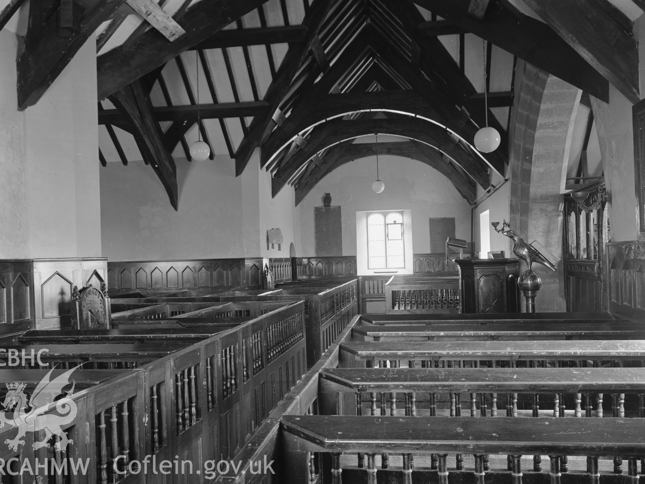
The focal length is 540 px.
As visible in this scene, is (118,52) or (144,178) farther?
(144,178)

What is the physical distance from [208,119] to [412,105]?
12.6 feet

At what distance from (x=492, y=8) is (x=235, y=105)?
5.06 m

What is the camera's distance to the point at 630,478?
1.58 m

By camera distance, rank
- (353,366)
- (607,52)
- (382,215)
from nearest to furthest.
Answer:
1. (353,366)
2. (607,52)
3. (382,215)

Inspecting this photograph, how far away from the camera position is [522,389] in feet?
6.43

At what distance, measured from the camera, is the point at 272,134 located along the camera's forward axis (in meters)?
10.8

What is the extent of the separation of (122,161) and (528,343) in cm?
1000

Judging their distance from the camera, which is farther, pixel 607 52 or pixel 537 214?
pixel 537 214

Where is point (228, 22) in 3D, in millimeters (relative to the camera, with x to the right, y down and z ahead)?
(-1215, -2824, 6939)

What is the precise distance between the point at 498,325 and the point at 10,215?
396cm

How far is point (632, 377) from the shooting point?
198cm

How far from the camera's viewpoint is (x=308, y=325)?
270 inches

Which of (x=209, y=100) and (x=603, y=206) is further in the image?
(x=209, y=100)

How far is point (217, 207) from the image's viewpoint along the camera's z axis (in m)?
10.9

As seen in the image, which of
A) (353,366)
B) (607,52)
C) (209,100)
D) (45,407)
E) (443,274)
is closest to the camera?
(45,407)

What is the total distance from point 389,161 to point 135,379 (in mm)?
13655

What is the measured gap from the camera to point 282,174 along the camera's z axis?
12.6m

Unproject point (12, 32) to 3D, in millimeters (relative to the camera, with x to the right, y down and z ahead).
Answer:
(-2598, -1750, 4510)

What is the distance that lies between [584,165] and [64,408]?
892cm

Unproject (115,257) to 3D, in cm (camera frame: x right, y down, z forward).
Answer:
(-432, 32, 1122)

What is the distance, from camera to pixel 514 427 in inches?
56.9

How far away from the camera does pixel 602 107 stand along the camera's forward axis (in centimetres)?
472
